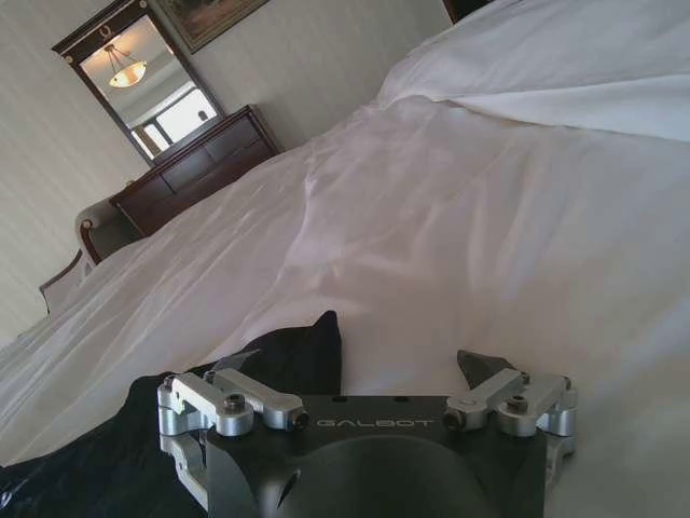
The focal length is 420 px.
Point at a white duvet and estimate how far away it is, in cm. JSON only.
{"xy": [454, 220], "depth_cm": 26.6}
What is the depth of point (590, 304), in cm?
15.4
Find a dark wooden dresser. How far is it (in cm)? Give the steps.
Position in the image: (238, 142)
Opposite edges: (126, 215), (264, 127)
Size in the image = √((264 - 126)² + (215 - 127)²) = 164 px
Real size ≈ 112.1 cm
Distance from the camera = focal length × real size / size in the image = 420 × 112.1 / 164 = 287.1 cm
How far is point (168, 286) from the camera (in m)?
0.554
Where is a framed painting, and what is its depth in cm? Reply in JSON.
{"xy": [199, 21], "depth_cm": 288.9}
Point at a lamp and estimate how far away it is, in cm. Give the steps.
Position in the image: (130, 75)
Opposite edges: (111, 85), (128, 53)
Size in the image = √((128 - 111)² + (85 - 53)²) = 36 px
Real size ≈ 25.6 cm
Distance from the camera = focal length × real size / size in the image = 420 × 25.6 / 36 = 298.7 cm
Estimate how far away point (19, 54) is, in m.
2.864
